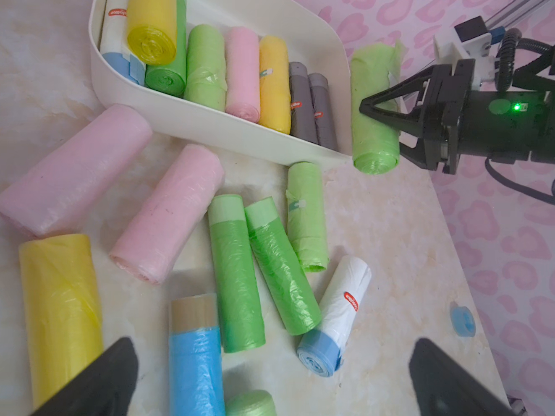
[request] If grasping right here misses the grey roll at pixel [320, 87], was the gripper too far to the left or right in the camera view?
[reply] Left.
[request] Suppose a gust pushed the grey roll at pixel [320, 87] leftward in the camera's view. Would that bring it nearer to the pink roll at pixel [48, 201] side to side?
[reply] Yes.
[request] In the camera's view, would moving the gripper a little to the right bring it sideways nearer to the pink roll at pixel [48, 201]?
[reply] No.
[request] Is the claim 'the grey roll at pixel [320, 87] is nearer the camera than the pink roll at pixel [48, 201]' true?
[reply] No.
